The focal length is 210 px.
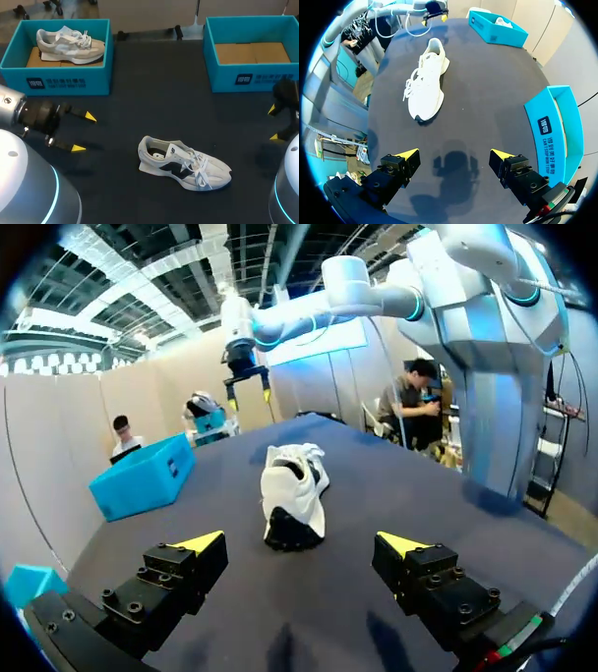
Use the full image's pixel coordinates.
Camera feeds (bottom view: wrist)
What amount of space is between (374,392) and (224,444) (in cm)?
185.9

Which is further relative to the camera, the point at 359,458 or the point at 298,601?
the point at 359,458

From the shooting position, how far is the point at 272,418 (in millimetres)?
2503

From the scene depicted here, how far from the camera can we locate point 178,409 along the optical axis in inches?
93.19

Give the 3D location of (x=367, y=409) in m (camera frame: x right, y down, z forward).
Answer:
(0.728, -0.409, 2.118)

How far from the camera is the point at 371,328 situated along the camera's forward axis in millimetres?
2031

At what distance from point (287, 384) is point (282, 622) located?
2394 mm

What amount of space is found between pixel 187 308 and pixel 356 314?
599.8 cm

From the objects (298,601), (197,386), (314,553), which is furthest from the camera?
(197,386)

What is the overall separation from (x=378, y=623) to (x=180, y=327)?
6504mm

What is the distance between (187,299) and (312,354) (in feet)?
15.903

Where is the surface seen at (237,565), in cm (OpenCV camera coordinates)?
(-9.1, 17.0, 25.9)

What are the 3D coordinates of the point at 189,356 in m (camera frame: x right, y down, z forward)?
(-1.360, -1.156, 2.151)

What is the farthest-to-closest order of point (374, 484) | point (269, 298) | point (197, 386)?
1. point (269, 298)
2. point (197, 386)
3. point (374, 484)

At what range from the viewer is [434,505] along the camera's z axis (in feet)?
0.920

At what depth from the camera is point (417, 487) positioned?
0.341m

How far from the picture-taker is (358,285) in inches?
15.34

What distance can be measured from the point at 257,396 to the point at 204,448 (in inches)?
59.60

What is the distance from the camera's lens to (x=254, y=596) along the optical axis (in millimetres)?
204

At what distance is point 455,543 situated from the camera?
0.197 m

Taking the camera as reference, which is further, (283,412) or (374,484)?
(283,412)

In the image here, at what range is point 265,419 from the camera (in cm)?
251.4
